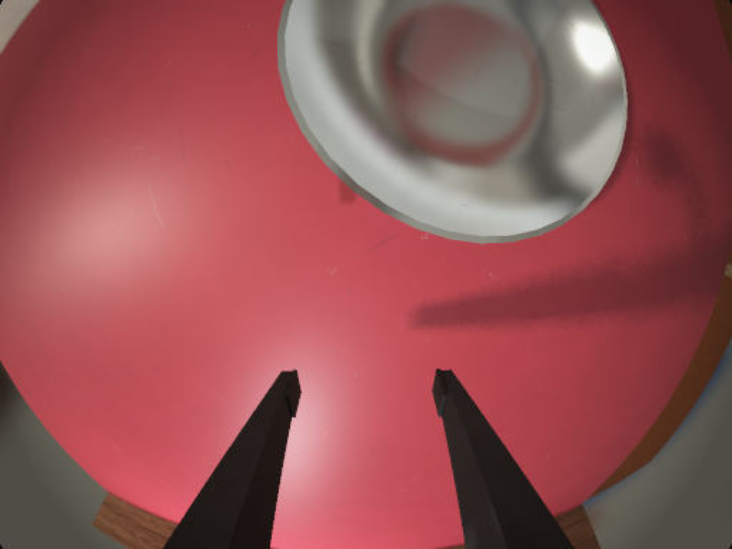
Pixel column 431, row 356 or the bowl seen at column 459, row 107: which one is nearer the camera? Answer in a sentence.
The nearer to the camera, of pixel column 431, row 356 and the bowl seen at column 459, row 107, is the bowl seen at column 459, row 107.
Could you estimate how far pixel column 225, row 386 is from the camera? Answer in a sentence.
The z-distance from the camera to pixel column 225, row 386 is 0.185 m.
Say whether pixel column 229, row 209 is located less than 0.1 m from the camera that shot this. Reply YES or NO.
NO
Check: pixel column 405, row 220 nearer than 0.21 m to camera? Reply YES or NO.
YES
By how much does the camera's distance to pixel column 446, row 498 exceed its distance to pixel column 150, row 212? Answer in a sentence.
In this image, pixel column 446, row 498 is behind pixel column 150, row 212 by roughly 0.134 m.
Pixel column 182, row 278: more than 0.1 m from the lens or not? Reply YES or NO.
YES
